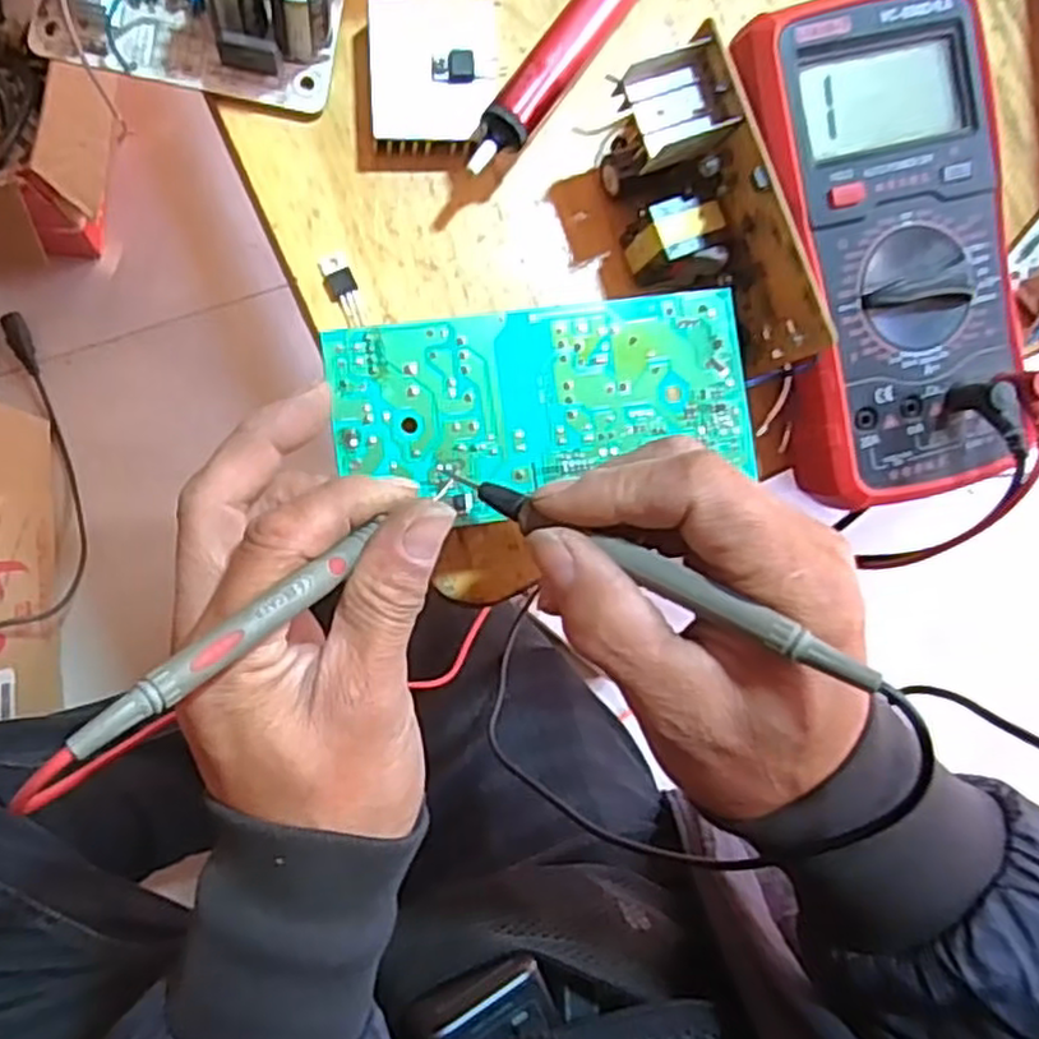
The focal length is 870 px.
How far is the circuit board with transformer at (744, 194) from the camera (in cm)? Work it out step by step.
Opposite edges: (638, 62), (761, 375)
True size ≈ 12.3 cm
Size in the image = √((761 − 638)² + (375 − 62)²) = 336 px
Depth = focal length × true size ÷ size in the image = 870 × 12.3 ÷ 336 = 31.8 cm
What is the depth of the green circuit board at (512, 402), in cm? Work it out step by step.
Opposite edges: (333, 432), (746, 385)
True size ≈ 14.6 cm
Size in the image = √((746 − 333)² + (432 − 385)²) = 416 px
Depth = focal length × true size ÷ size in the image = 870 × 14.6 ÷ 416 = 30.5 cm
